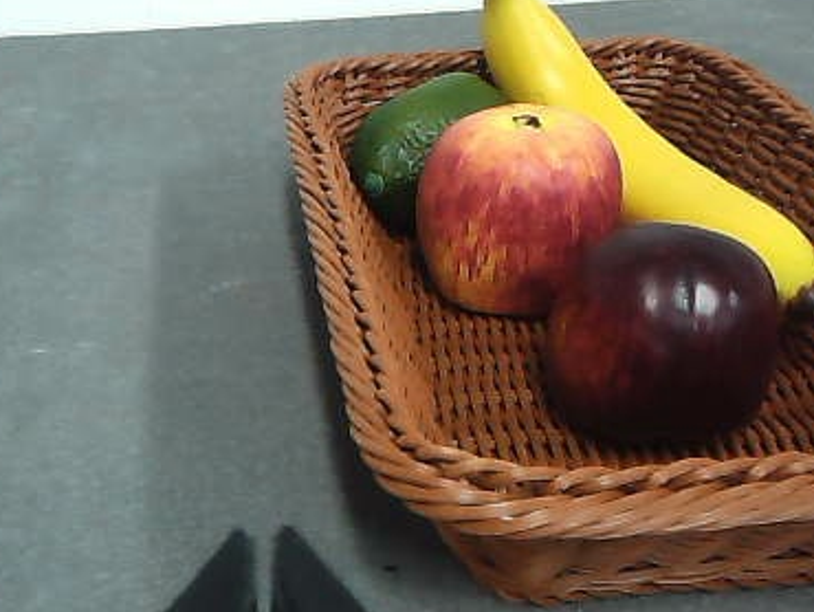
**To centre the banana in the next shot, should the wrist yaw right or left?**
Right.

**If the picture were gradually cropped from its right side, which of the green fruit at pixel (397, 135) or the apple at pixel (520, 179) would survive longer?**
The green fruit.

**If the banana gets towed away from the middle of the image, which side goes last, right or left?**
Left.

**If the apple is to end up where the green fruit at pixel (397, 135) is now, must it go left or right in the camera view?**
Left.

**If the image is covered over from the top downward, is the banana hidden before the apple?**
Yes.

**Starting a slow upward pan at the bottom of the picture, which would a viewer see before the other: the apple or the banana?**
The apple.

